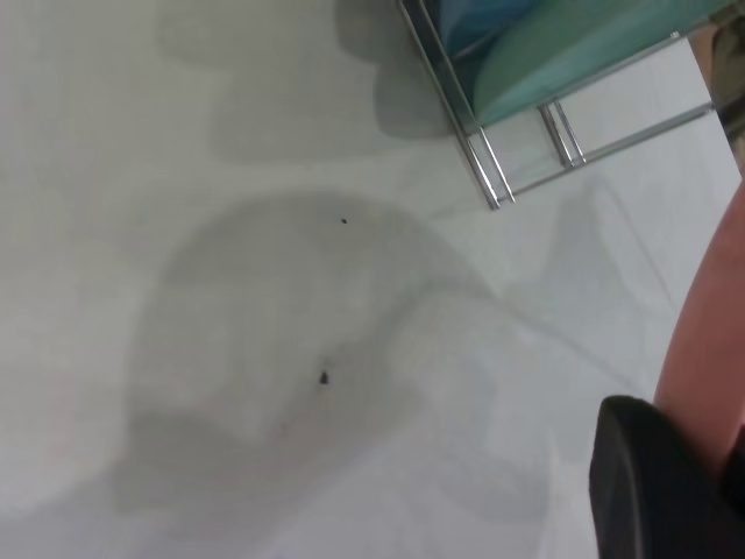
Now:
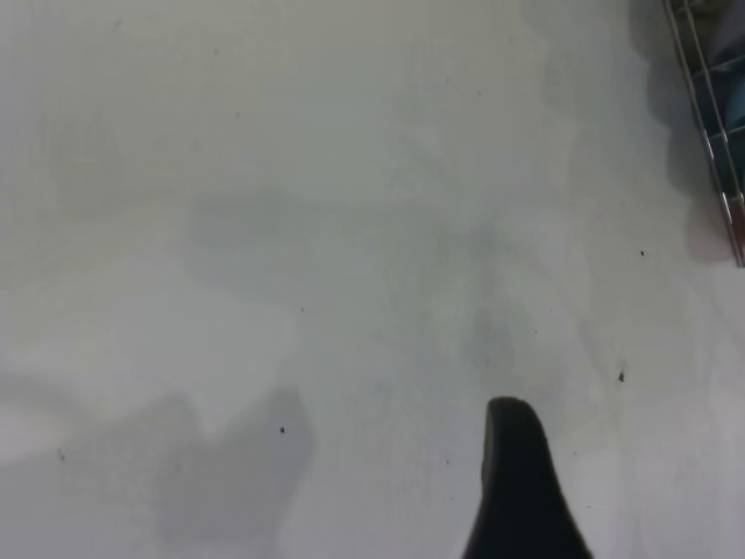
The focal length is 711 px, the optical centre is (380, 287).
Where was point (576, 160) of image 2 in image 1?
[223, 121]
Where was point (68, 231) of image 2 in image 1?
out of view
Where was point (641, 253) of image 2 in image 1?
[344, 220]
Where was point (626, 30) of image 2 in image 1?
out of view
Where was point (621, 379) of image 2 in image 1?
[325, 380]
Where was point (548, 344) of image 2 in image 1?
[197, 364]
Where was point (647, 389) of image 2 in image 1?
[368, 383]
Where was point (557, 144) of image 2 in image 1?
[186, 105]
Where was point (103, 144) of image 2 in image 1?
out of view
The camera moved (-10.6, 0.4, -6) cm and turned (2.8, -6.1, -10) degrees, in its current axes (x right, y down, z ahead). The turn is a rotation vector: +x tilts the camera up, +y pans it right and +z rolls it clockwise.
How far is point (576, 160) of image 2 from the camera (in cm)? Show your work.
Match in image 1: (223, 121)
Lens distortion: small
Corrected for the turn = (223, 121) rotated by (-2.8, 6.1, 10) degrees = (329, 142)
Parallax in x = 329 - 576 = -247 px
Pixels from centre = 329 - 380 = -51 px
Depth = (focal length * move right - pixels from centre * move ahead) / parallax = (711 * (-10.6) - (-51) * (-6)) / (-247) = (-7536.6 - 306) / (-247) = -7842.6 / (-247) = 31.8 cm
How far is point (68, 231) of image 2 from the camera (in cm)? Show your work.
Match in image 1: out of view, so can't triangulate
Depth by eye ≈ 17.6 cm
